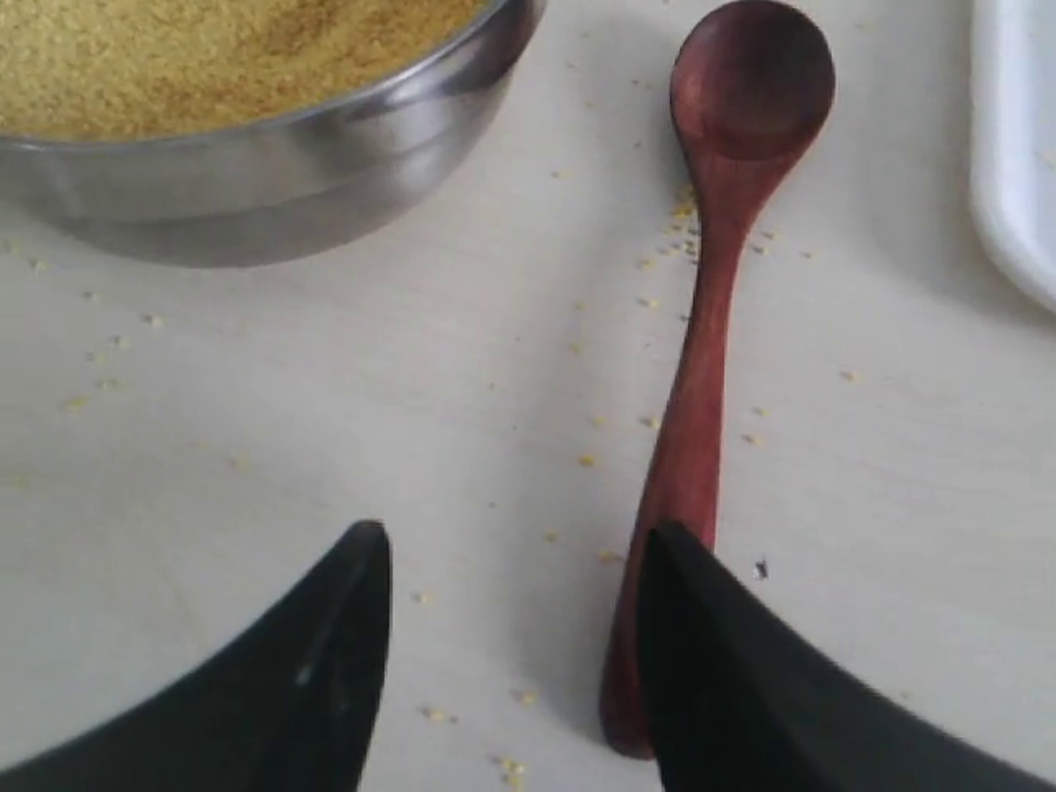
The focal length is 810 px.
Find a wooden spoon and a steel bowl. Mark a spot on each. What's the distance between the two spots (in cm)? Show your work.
Wooden spoon: at (753, 78), depth ≈ 21.3 cm
Steel bowl: at (291, 185), depth ≈ 13.5 cm
Difference in the image plane ≈ 10.8 cm
Depth difference = 21.3 - 13.5 = 7.8 cm
Straight-line distance = √(difference in the image plane² + depth difference²) = √(10.8² + 7.8²) = 13.3 cm
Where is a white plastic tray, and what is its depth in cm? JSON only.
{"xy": [1013, 48], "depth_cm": 22.5}
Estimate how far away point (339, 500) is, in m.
0.163
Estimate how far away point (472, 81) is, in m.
0.143
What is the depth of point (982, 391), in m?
0.178
